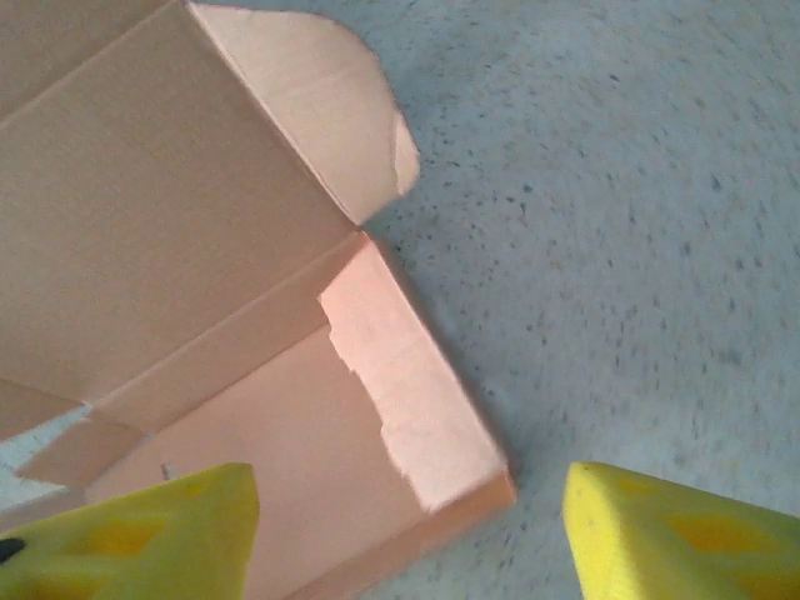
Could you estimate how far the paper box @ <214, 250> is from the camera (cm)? The z-distance from the camera to the paper box @ <214, 250> is 17.6 centimeters.
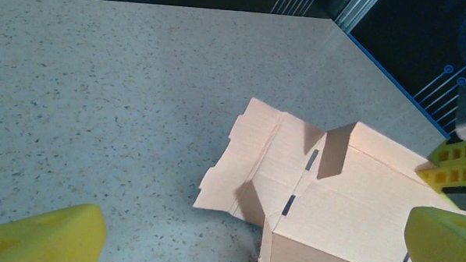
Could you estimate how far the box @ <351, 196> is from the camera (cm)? The z-distance from the camera to the box @ <351, 196> is 27.3 centimeters.
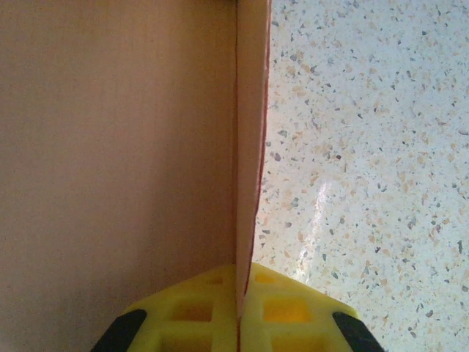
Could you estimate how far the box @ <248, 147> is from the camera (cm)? The z-distance from the camera to the box @ <248, 147> is 9.4 centimeters.
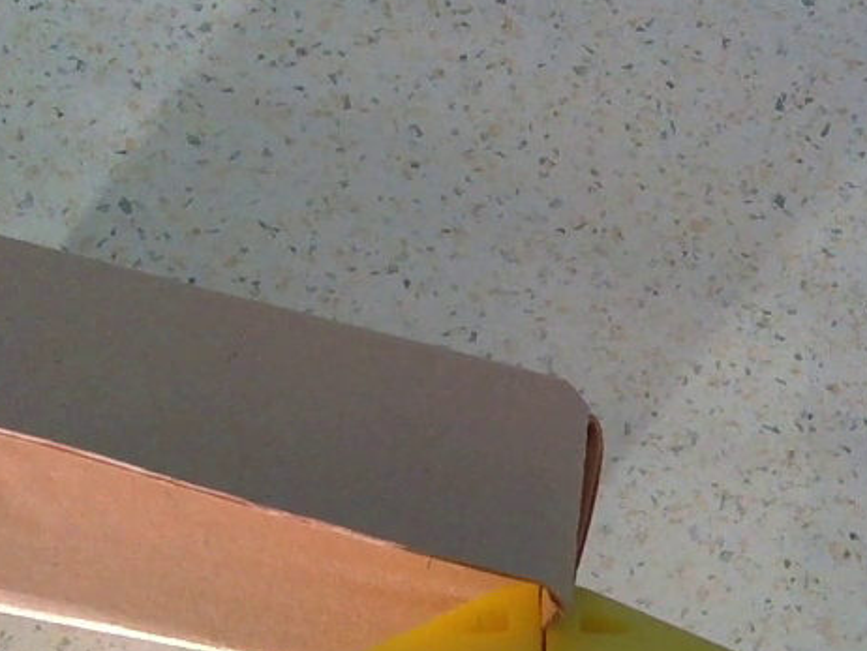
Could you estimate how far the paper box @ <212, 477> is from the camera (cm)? The z-distance from the camera to the paper box @ <212, 477> is 8.5 centimeters.
